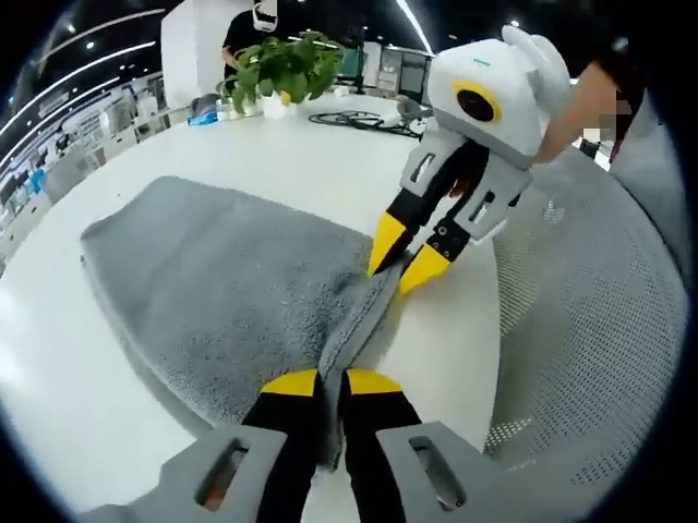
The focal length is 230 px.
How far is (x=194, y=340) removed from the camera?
0.116m

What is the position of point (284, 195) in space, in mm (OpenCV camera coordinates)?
(-67, -83, 260)

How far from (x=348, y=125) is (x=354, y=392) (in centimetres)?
60.6

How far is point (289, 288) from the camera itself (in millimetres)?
152

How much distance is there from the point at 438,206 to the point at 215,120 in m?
0.824

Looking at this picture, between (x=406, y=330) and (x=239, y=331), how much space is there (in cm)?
11.0

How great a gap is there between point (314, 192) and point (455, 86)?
20.8 centimetres

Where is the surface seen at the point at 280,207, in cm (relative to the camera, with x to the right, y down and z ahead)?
(-5.7, -5.6, 21.1)

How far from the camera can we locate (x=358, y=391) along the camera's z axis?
85 millimetres

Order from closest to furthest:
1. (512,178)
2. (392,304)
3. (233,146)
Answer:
1. (512,178)
2. (392,304)
3. (233,146)

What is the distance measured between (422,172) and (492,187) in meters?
0.052

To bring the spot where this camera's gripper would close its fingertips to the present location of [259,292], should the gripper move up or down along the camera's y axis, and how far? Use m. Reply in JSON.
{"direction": "up", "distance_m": 0.033}

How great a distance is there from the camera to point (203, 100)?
575 millimetres

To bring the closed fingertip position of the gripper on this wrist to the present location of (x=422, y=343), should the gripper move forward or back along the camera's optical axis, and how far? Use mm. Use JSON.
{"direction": "forward", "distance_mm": 23}

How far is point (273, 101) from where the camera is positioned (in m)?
0.558

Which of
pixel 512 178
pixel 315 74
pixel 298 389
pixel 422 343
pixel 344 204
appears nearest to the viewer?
pixel 298 389

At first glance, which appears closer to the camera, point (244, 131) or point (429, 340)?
point (429, 340)

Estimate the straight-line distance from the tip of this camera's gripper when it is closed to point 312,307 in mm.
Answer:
34

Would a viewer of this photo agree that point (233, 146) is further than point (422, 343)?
Yes

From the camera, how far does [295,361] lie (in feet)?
0.393

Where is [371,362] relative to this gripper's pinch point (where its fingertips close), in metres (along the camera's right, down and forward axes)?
(0.022, 0.010, 0.011)

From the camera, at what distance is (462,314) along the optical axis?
0.541ft

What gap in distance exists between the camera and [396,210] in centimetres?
15.8

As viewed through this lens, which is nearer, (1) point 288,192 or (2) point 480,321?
(2) point 480,321

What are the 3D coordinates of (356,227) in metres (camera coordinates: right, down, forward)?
(0.015, -0.038, 0.226)

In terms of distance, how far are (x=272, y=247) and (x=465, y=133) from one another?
0.167 meters

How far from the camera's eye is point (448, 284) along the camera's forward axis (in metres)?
0.186
